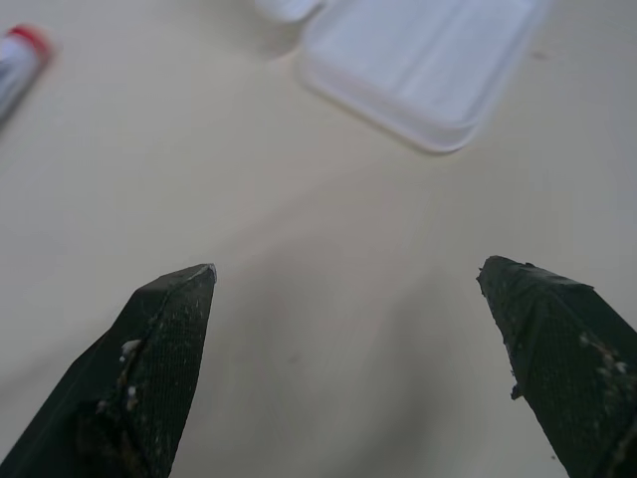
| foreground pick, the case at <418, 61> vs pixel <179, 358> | pixel <179, 358> |
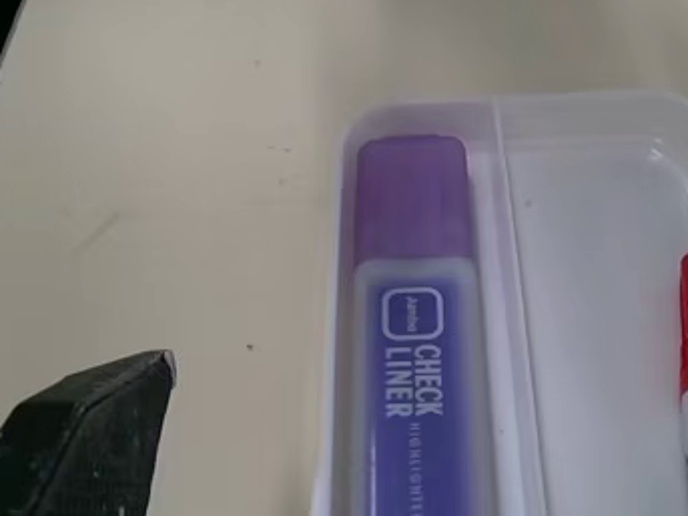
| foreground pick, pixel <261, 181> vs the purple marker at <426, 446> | purple marker at <426, 446> |
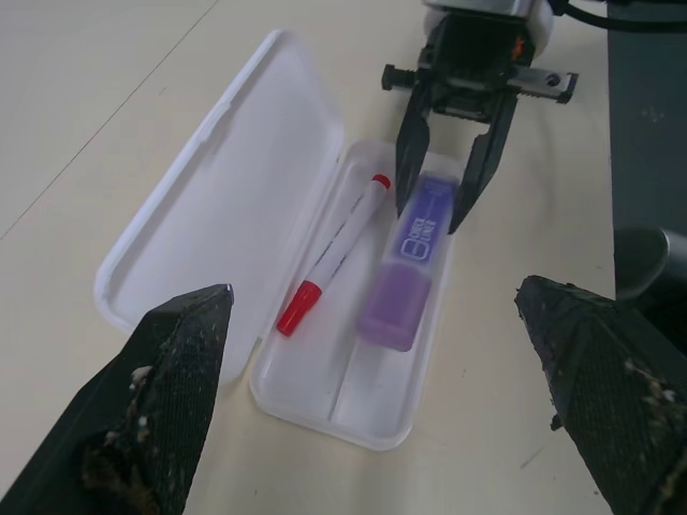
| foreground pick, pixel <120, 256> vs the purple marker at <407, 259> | pixel <120, 256> |
